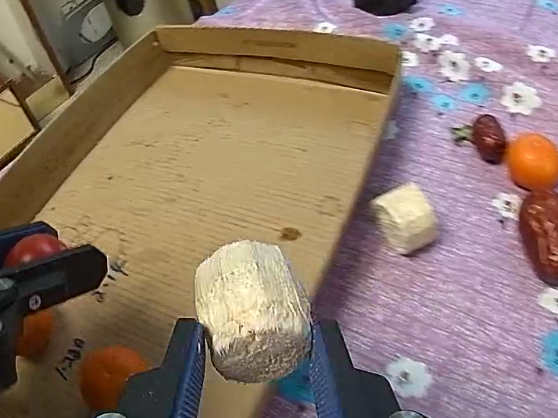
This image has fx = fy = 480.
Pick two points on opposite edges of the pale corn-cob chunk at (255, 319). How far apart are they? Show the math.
Real size: about 3.8 cm
Edges: (230, 242), (276, 380)
Size in pixels = sqrt((276 - 230)^2 + (380 - 242)^2) = 145 px
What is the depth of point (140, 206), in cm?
28.7
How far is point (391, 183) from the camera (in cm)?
26.7
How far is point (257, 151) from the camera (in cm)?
30.0
